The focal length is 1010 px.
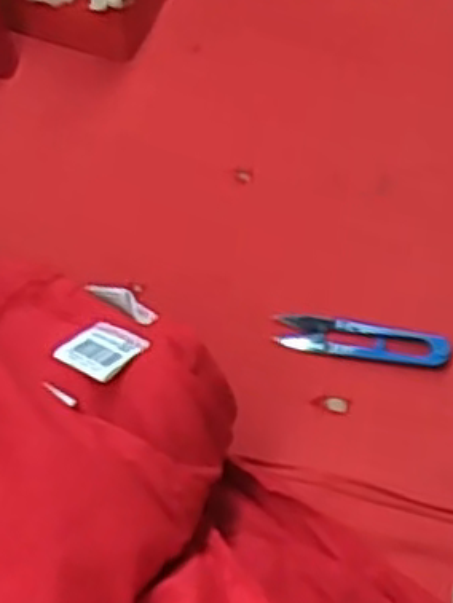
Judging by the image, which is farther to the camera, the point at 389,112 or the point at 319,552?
the point at 389,112

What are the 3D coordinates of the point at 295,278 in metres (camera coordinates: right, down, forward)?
(0.043, -0.014, 0.624)

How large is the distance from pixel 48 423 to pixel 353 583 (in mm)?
181

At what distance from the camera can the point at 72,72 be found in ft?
2.33

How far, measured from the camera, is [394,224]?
0.65 metres

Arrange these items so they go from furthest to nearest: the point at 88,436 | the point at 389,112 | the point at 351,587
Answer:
the point at 389,112 > the point at 351,587 > the point at 88,436

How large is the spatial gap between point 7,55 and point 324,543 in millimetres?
406

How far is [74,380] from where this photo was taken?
478 millimetres

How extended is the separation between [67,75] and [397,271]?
0.26m

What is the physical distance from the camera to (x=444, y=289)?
2.021ft

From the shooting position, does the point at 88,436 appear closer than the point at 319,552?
Yes

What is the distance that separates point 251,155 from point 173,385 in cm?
23.6

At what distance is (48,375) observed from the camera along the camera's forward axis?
18.90 inches

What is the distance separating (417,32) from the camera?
72.2 centimetres

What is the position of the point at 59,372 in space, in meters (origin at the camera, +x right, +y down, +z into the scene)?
(-0.077, 0.034, 0.481)

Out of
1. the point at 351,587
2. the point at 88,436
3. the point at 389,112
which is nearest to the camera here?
the point at 88,436

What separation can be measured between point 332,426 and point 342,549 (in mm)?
80

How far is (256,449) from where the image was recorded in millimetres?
572

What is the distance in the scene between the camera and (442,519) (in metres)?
0.55

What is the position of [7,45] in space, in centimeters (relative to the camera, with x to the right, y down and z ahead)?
(-14.9, -17.4, 72.1)

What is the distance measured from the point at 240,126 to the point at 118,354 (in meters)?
0.25

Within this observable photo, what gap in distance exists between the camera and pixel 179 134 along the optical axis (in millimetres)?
683
